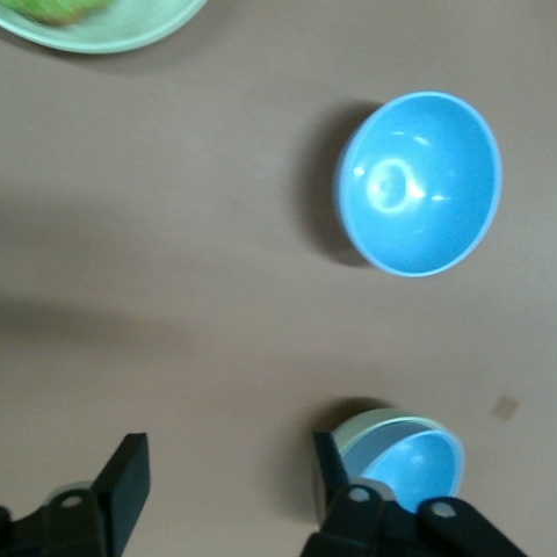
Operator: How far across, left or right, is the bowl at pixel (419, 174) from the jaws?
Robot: 144mm right to line up with the bowl at pixel (419, 174).
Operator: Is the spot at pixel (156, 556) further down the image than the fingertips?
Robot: Yes.
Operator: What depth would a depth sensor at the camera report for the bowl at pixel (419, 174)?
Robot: Maybe 376mm.
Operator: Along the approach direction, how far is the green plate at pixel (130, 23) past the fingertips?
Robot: 143mm in the pointing direction.
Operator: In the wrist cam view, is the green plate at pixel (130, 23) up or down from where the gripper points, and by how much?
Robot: Estimate: 218mm up.
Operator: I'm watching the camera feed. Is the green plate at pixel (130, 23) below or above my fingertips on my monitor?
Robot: In the image, the green plate at pixel (130, 23) is above the fingertips.
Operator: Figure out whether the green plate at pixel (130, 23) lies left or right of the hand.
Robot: left
